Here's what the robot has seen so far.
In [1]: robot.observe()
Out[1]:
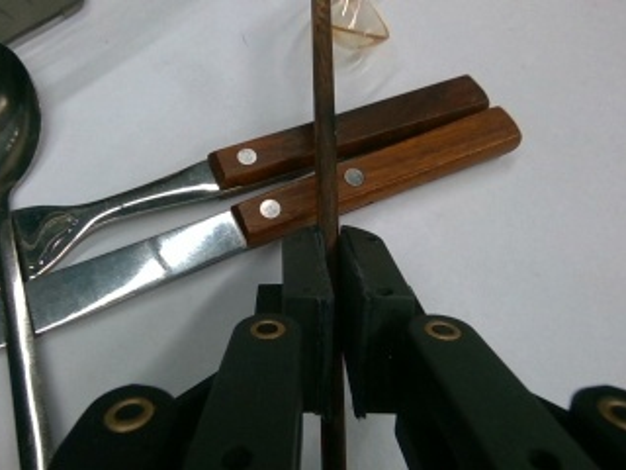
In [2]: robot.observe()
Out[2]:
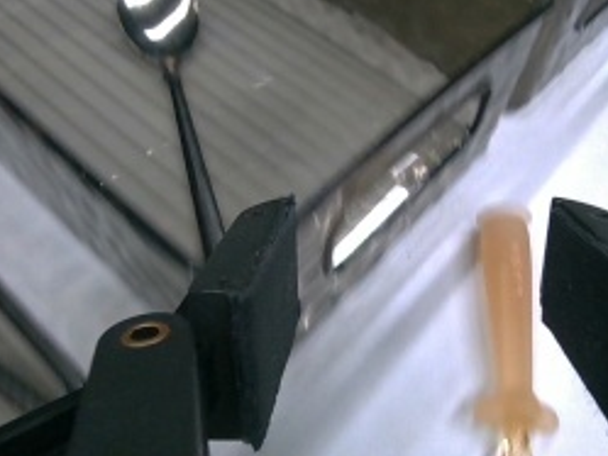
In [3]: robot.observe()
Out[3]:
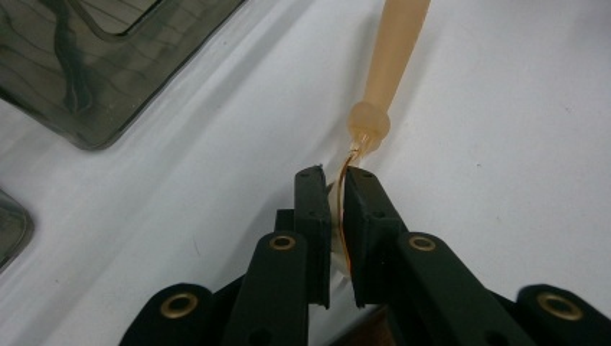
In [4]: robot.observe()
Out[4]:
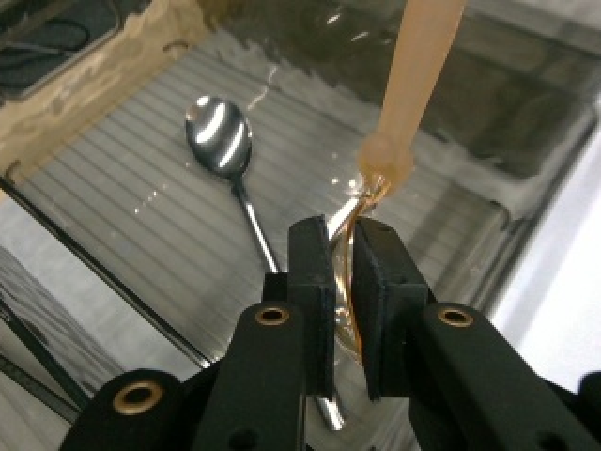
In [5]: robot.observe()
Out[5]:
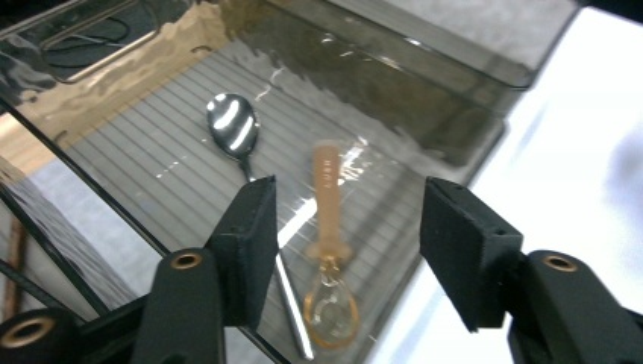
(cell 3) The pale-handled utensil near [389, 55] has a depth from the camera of 106 millimetres.
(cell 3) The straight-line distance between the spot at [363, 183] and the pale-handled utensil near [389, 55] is 48 millimetres.
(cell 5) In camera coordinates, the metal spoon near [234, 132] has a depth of 232 millimetres.
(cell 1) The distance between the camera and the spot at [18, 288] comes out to 108 millimetres.
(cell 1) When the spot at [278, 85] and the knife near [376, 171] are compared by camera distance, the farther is the spot at [278, 85].
